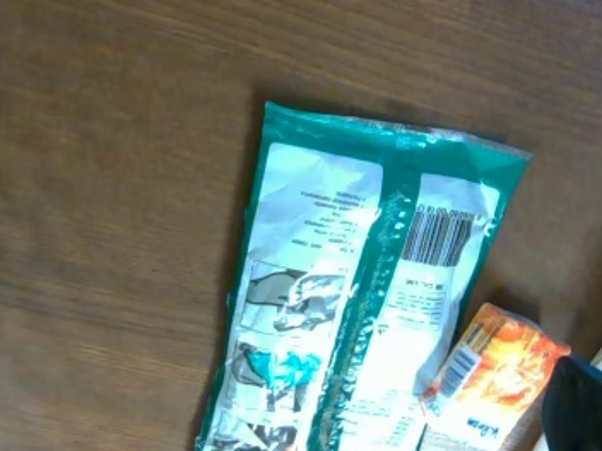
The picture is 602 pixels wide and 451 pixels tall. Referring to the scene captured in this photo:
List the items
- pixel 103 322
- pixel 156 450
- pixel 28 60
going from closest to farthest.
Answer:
pixel 28 60, pixel 103 322, pixel 156 450

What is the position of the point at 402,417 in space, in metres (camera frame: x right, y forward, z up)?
(0.058, 0.338, -0.113)

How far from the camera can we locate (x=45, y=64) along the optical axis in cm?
26.1

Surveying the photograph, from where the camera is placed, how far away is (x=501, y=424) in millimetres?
328

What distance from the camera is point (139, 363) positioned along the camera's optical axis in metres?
0.31

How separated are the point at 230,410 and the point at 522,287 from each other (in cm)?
18.1

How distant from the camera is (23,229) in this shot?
0.28 meters

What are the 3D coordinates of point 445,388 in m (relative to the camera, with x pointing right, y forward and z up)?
(0.078, 0.320, -0.090)

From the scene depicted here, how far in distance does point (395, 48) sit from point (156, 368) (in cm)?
21.9

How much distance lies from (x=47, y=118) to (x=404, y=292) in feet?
0.68

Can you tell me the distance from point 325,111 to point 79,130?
0.13 metres

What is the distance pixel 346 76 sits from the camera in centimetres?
28.6

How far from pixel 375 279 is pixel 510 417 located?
0.11 metres

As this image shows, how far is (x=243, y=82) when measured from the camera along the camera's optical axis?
0.28 meters

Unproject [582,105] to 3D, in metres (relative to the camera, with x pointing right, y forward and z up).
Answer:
(0.148, 0.310, 0.064)

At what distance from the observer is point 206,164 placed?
288 mm

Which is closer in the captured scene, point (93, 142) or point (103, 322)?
point (93, 142)

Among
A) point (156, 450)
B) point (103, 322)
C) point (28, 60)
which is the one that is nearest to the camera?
point (28, 60)

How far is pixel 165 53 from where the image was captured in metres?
0.27

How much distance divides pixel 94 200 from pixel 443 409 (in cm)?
22.1

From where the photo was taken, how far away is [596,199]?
0.33 m

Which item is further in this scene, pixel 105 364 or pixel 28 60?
pixel 105 364
